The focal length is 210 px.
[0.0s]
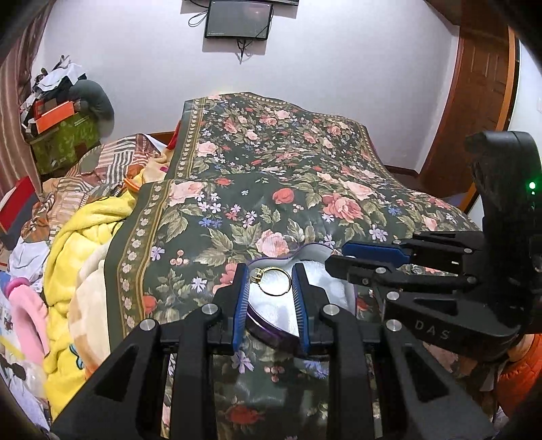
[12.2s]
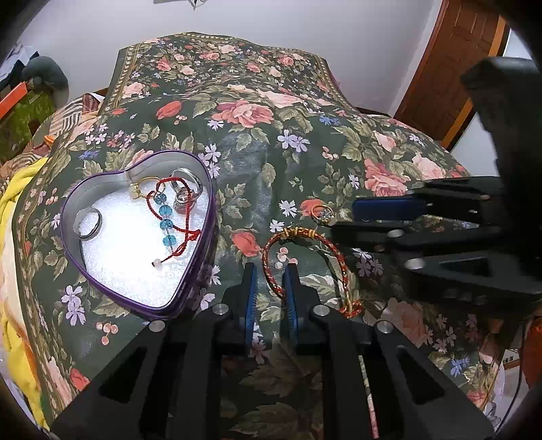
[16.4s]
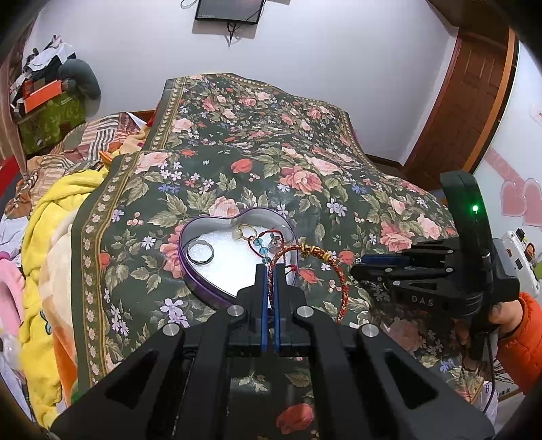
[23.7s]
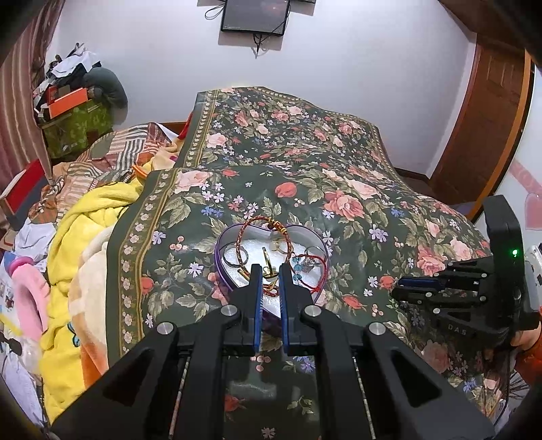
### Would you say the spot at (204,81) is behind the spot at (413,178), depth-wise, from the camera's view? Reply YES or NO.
NO

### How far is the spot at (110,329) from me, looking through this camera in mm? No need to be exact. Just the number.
144

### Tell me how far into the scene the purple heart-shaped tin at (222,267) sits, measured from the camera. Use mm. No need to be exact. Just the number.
159

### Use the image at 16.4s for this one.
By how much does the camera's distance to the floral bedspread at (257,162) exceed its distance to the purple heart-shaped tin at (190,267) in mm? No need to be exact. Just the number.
130

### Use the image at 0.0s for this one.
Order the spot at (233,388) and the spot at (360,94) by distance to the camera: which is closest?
spot at (233,388)

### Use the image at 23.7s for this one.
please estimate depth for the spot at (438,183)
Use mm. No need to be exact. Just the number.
1677

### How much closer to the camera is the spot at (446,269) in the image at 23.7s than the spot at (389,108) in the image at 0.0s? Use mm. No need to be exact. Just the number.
1276

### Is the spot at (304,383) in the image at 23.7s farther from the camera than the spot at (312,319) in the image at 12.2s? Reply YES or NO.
YES

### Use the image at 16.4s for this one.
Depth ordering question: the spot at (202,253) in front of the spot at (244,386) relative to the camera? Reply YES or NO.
NO

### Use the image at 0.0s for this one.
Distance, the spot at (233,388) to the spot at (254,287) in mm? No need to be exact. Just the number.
81

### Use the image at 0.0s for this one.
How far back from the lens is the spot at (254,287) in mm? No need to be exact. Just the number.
147

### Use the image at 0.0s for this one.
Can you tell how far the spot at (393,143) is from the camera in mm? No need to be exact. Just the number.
1710

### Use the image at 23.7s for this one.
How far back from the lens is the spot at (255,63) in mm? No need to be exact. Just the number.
1105

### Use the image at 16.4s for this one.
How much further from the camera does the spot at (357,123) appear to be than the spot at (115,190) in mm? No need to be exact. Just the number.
1429

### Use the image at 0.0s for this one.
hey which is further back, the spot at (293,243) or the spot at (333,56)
spot at (333,56)

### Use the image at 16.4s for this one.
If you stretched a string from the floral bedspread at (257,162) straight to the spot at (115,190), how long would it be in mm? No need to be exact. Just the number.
193

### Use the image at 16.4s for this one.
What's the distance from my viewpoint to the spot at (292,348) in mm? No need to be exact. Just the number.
65

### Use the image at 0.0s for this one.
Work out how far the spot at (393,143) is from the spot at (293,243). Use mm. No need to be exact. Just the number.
2048

